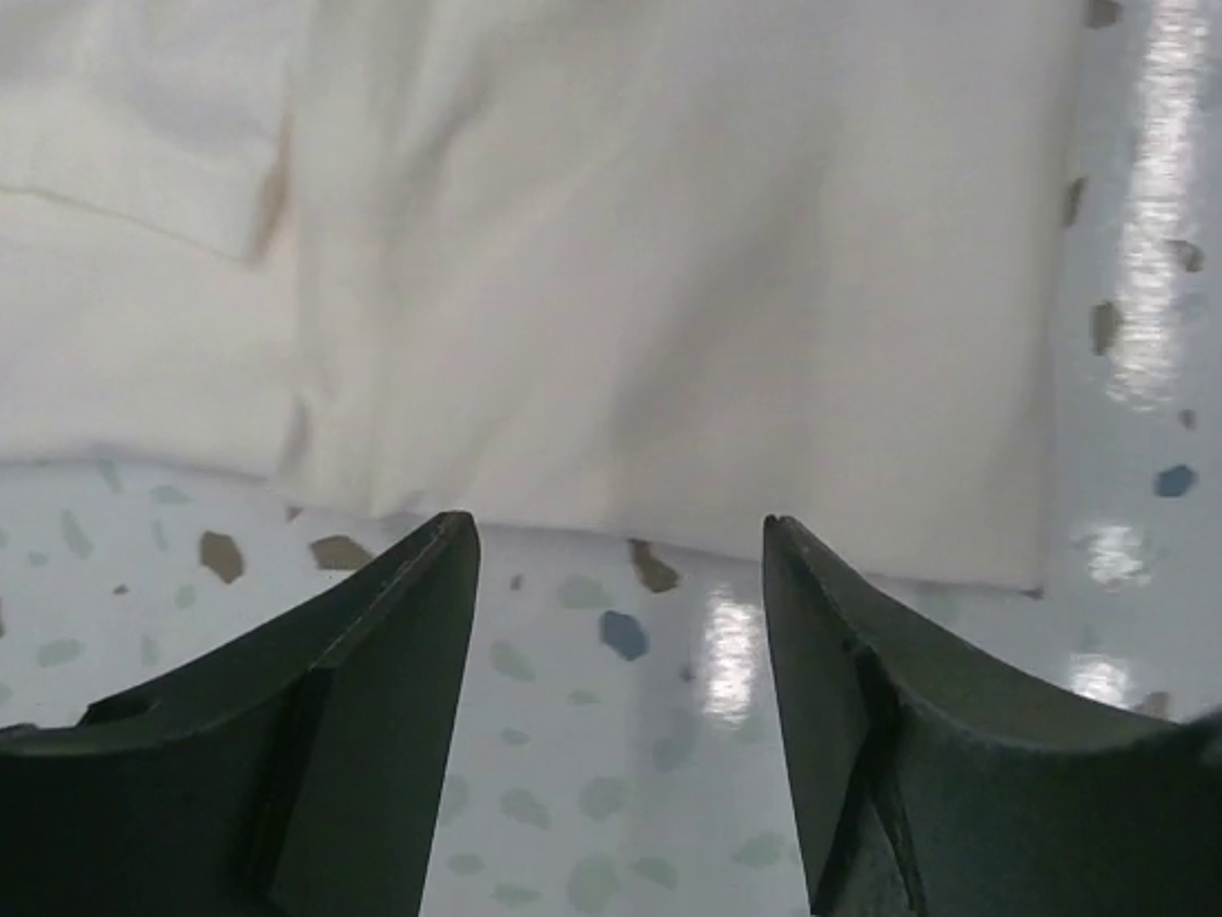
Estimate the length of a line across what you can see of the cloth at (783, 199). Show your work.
Actual size ≈ 19.8 cm
Edges: (291, 165), (1055, 218)
Apparent size = √((1055 - 291)² + (218 - 165)²) = 766 px
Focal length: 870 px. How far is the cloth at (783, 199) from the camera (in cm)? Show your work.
Distance = focal length · actual size / apparent size = 870 · 19.8 / 766 = 22.5 cm
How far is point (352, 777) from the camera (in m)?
0.088
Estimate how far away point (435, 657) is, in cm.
12.0
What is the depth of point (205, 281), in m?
0.274
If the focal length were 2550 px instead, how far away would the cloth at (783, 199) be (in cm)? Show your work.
Distance = focal length · actual size / apparent size = 2550 · 19.8 / 766 = 65.9 cm
